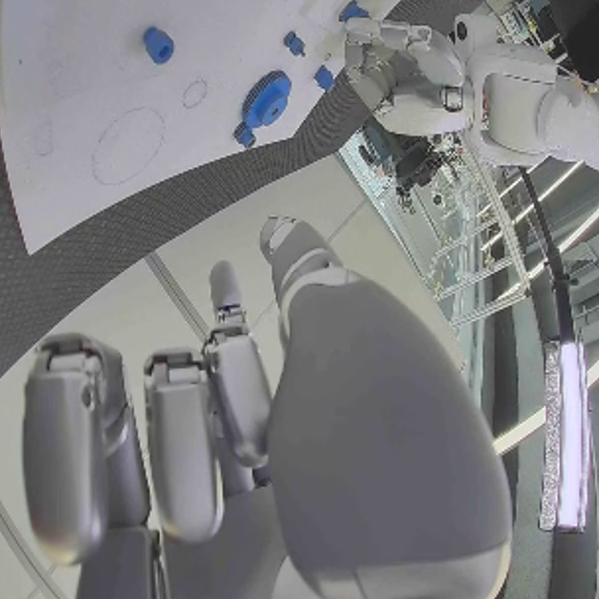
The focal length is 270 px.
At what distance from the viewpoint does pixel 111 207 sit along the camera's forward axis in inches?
8.34

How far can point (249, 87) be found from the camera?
0.236 metres

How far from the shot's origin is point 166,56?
4.36 inches

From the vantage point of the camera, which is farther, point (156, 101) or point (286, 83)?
point (286, 83)

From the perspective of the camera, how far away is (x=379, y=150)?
1826mm

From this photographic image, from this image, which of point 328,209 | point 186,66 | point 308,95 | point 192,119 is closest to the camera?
point 186,66

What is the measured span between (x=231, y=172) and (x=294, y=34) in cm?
20.3

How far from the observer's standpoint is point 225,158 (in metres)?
0.331

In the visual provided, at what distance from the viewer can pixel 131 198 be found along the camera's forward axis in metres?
0.229

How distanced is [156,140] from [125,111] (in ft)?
0.169

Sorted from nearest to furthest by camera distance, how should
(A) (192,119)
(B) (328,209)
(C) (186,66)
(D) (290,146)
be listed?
(C) (186,66)
(A) (192,119)
(D) (290,146)
(B) (328,209)

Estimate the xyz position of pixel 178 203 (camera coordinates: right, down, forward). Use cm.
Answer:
(-15.9, -10.3, 32.4)

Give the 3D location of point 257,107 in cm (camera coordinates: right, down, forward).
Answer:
(-4.4, -16.1, 25.1)

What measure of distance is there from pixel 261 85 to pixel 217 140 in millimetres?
70

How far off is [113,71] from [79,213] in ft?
0.353

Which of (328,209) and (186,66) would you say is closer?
(186,66)

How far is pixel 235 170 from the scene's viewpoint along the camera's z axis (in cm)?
38.6

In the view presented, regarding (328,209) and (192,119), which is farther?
(328,209)

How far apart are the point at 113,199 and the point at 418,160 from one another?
203.5cm

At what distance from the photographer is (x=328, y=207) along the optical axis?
1282 mm

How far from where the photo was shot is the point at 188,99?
0.187m

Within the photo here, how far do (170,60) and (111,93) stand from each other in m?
0.043

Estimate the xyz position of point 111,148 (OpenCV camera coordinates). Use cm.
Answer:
(-13.9, -9.3, 15.8)
